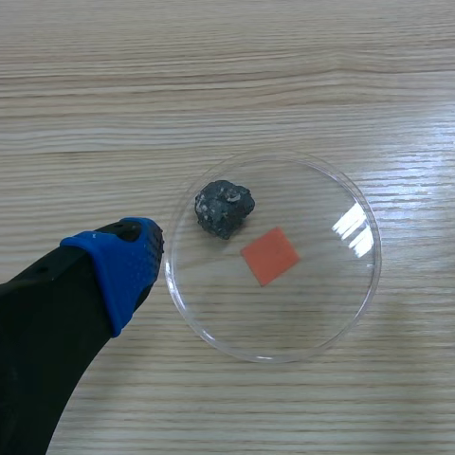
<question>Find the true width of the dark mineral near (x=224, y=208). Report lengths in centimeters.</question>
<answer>Approximately 2.2 centimeters</answer>
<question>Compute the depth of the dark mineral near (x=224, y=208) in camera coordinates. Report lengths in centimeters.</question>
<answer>Approximately 15.3 centimeters</answer>
